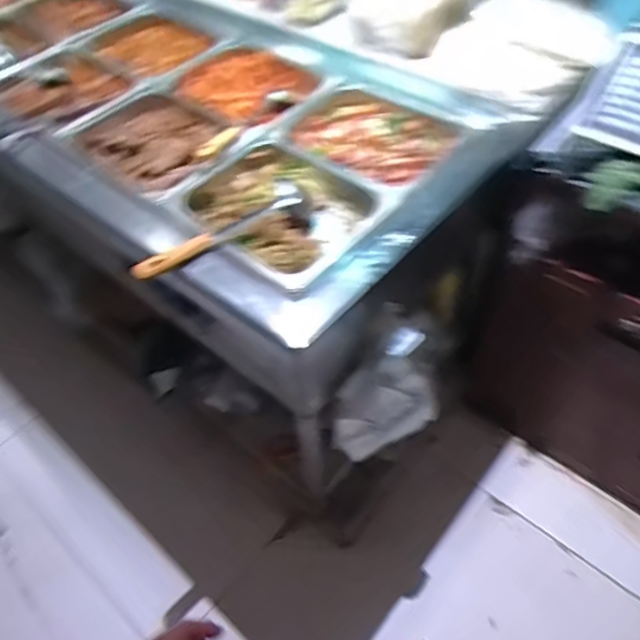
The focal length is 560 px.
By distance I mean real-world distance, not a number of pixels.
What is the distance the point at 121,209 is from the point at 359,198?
0.429 meters

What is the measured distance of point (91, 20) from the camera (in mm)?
1342

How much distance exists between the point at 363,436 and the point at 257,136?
602 millimetres

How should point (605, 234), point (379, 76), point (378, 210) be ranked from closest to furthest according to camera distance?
point (378, 210)
point (605, 234)
point (379, 76)

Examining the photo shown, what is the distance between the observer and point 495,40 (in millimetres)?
1134

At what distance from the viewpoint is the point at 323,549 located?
1.330m

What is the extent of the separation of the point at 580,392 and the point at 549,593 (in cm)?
47.0

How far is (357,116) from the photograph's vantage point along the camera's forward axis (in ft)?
3.709

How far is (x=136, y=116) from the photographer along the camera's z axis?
1147 millimetres

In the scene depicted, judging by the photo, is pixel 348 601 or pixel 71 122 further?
pixel 348 601

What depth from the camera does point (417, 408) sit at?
107.3 centimetres

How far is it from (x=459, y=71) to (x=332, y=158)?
0.377 meters

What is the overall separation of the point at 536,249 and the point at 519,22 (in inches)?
18.35

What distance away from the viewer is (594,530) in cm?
134.7

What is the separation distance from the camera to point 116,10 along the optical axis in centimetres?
142.0

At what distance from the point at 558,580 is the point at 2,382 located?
1.559 m

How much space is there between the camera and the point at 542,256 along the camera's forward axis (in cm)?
107.9

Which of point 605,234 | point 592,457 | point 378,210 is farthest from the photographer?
point 592,457

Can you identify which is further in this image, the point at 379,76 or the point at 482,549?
the point at 482,549

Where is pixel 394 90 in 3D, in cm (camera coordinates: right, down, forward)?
(16.0, -49.1, 119.1)

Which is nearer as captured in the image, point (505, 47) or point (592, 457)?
point (505, 47)

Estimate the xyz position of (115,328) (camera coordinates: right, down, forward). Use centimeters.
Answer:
(-56.8, 2.3, 154.2)

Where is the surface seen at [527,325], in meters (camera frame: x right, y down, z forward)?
(0.441, 0.012, 1.181)
